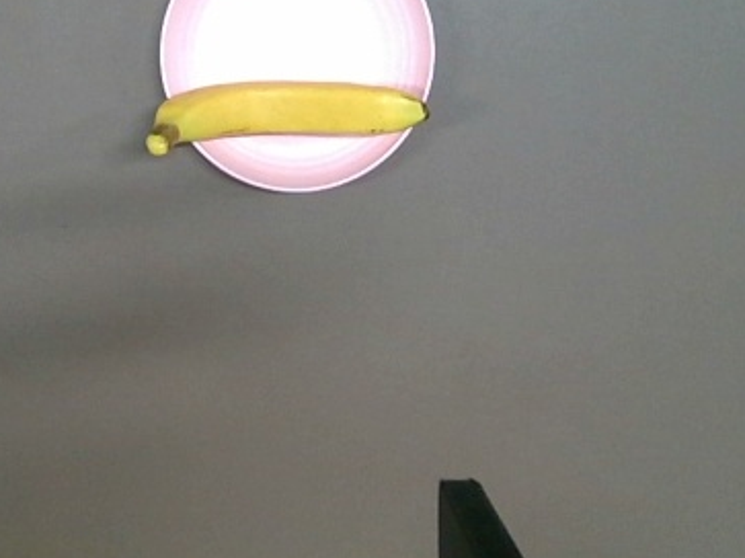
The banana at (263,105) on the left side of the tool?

no

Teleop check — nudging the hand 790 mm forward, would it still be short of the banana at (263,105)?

no

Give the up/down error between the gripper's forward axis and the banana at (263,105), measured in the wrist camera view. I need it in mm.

84 mm up

